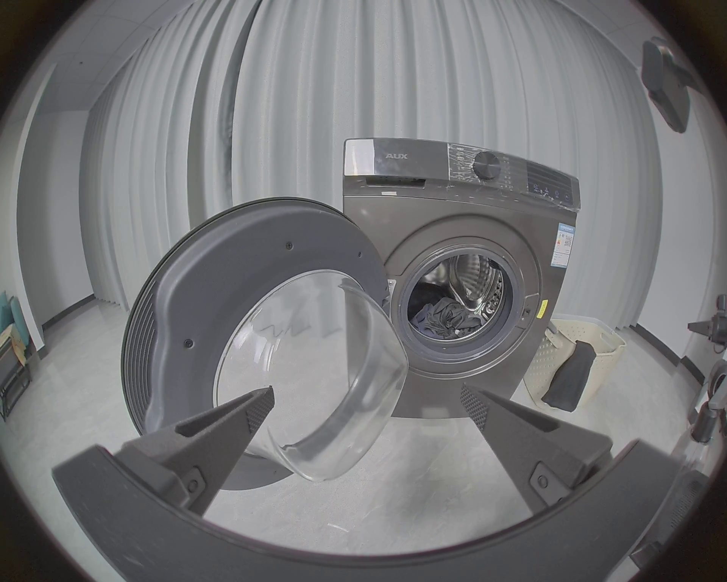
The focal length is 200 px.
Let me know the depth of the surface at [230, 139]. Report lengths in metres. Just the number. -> 0.749
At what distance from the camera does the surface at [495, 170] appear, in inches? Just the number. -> 12.4
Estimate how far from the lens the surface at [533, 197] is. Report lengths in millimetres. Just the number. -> 328
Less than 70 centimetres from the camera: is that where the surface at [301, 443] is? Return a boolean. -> True
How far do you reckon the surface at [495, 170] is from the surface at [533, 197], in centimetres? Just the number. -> 11.7
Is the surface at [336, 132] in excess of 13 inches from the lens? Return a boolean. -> True
